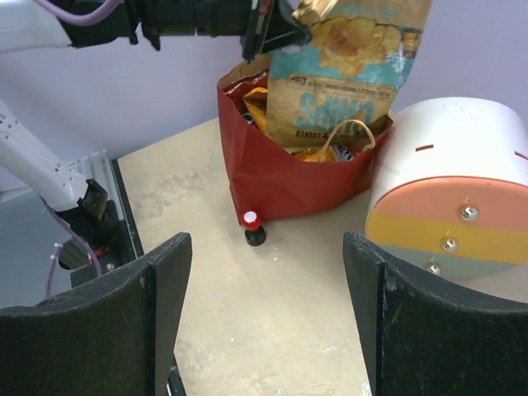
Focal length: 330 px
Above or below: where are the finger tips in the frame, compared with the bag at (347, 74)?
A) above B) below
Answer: B
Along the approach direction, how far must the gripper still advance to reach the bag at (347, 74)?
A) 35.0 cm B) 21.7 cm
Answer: A
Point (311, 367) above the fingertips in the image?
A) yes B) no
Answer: B
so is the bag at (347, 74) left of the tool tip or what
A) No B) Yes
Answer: A
